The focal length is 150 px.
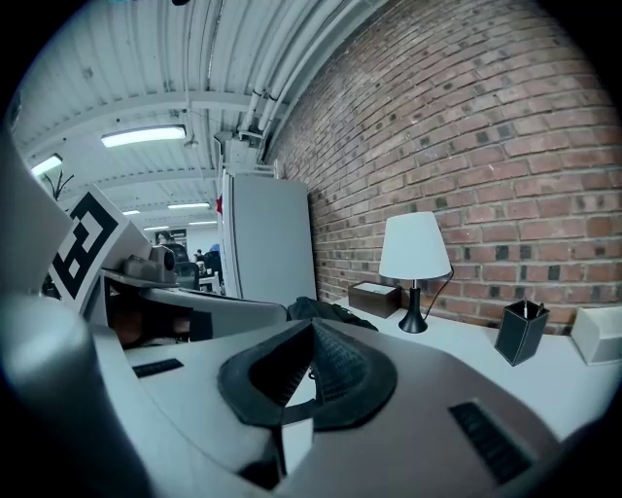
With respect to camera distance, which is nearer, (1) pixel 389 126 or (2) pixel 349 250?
(1) pixel 389 126

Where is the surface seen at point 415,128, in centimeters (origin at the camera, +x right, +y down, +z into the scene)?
(39.5, -45.1, 40.0)

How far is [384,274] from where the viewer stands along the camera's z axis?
0.391m

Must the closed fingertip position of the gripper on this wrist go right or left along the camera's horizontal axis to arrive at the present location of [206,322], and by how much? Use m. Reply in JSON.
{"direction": "left", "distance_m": 0.052}

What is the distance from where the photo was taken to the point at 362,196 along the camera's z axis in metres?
0.680

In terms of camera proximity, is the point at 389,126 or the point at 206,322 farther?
the point at 389,126

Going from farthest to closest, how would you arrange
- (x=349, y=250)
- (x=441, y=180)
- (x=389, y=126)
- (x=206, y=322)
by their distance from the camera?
(x=349, y=250)
(x=389, y=126)
(x=441, y=180)
(x=206, y=322)

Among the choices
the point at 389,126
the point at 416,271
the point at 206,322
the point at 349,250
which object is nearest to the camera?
the point at 206,322

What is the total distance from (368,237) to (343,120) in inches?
28.04

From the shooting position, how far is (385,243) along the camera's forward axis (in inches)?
16.65

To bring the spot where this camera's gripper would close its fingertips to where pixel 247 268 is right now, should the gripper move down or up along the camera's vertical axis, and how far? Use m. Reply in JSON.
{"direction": "down", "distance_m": 0.073}

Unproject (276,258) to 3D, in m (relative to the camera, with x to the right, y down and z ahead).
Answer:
(-0.217, 0.071, 0.876)

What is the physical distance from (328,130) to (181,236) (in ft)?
16.265

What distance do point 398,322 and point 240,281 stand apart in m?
0.780

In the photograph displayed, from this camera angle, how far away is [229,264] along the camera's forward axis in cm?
73.4

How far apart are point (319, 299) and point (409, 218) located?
0.946 meters

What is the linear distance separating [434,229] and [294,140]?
1.435 meters

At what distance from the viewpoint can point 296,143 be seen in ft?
3.972

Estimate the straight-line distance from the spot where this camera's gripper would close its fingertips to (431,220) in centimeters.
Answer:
41.5

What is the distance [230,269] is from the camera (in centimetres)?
73.5

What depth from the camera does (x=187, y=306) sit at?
61 millimetres

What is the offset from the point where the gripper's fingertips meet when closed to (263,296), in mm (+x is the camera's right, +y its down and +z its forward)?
(-281, 243, 721)

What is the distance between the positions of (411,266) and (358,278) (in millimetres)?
450

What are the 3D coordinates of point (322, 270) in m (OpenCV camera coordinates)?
(0.073, 0.175, 1.049)

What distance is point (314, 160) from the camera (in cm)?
100.5

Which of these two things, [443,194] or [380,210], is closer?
[443,194]

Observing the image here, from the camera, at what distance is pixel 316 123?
0.922m
